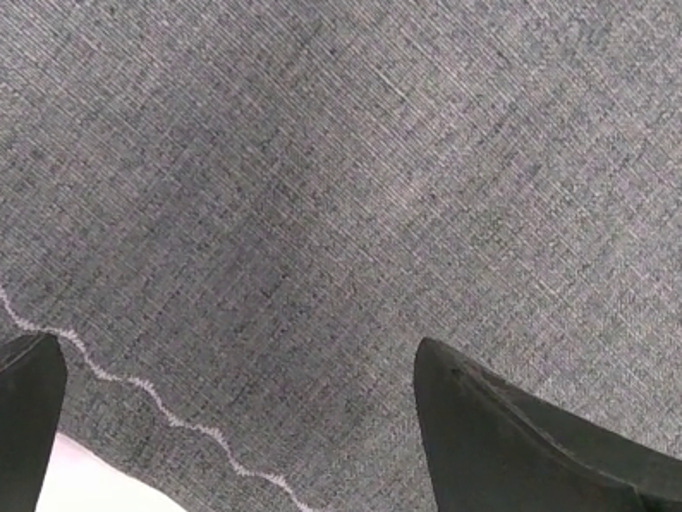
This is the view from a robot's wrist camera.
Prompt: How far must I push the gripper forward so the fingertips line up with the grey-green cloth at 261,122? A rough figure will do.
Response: About 5 cm

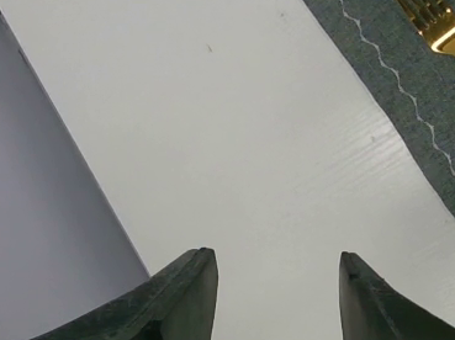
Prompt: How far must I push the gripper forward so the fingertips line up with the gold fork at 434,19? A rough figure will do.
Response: About 21 cm

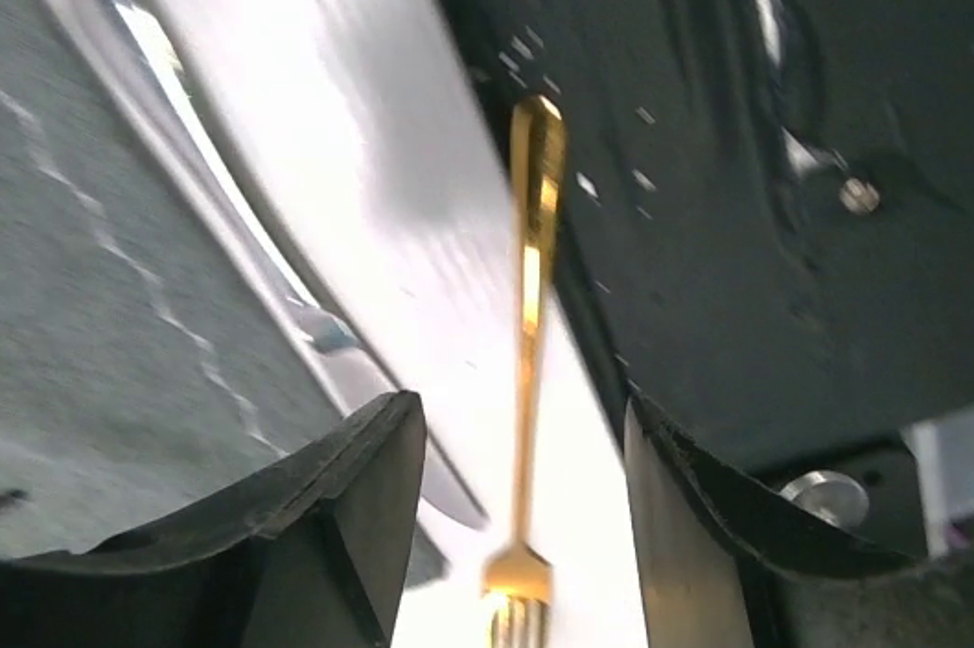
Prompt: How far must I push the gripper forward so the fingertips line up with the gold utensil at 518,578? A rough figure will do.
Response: About 1 cm

